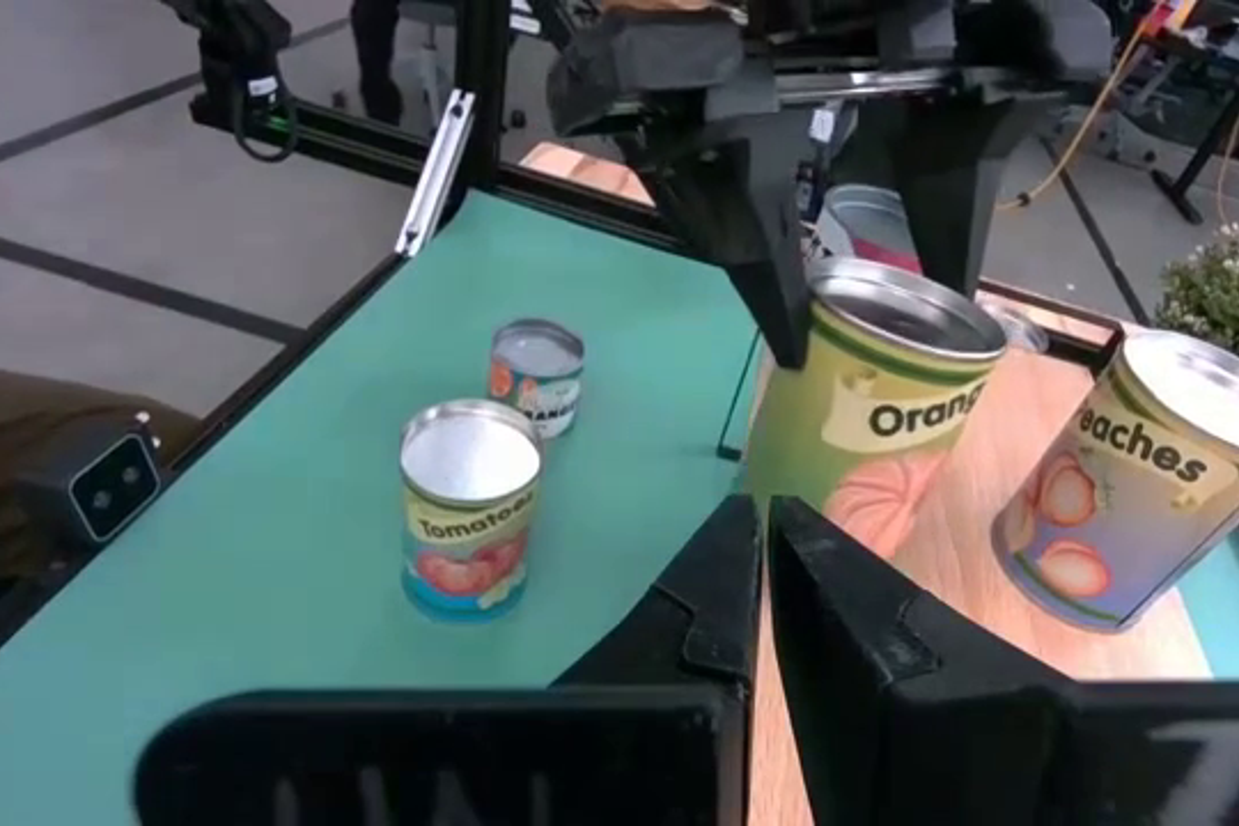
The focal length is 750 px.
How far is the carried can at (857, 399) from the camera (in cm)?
23.3
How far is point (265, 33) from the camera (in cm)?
67.0
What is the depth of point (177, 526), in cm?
39.0
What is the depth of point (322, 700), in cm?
3.6
